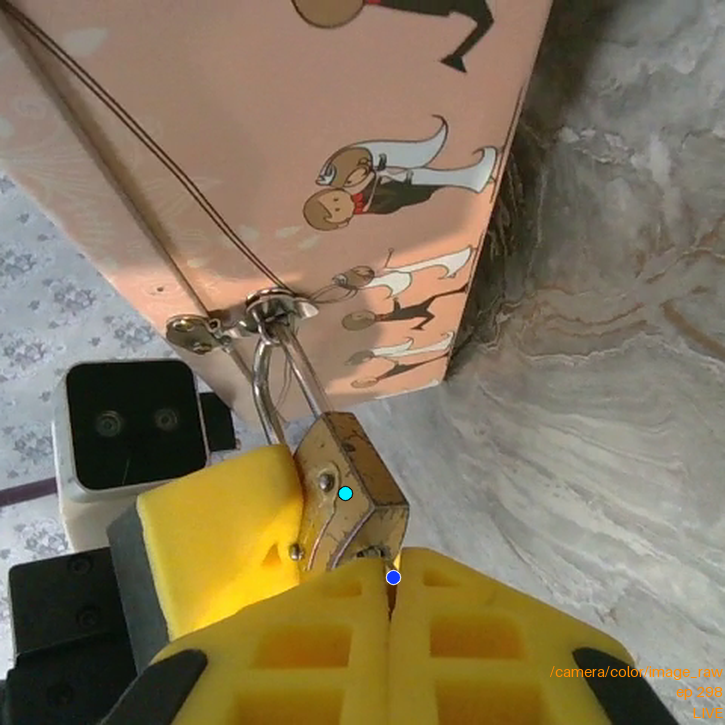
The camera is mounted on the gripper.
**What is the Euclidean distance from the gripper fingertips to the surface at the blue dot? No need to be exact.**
1cm

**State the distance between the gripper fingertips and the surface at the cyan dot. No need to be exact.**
2cm

